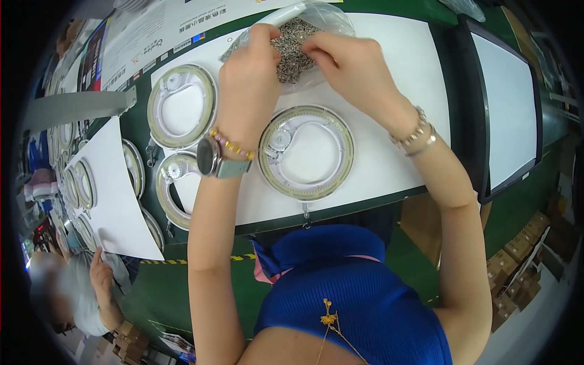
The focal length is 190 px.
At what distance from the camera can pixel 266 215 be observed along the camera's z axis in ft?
0.965

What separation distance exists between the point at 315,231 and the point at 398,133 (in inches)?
10.68

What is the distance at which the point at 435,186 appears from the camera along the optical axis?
0.208m

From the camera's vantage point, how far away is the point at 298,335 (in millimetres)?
156

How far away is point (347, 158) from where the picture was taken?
246mm

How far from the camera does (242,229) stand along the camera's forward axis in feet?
0.997

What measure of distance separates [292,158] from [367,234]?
0.254 metres

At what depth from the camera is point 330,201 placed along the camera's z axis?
290 millimetres

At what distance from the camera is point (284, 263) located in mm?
374

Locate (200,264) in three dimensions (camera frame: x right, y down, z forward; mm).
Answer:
(-131, 99, 200)

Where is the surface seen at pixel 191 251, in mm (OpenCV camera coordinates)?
(-146, 83, 202)

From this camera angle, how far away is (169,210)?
10.37 inches

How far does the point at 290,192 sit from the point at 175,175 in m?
0.184

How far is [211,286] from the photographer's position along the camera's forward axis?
0.197 m

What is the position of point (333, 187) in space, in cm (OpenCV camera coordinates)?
(4.2, -0.1, 25.9)
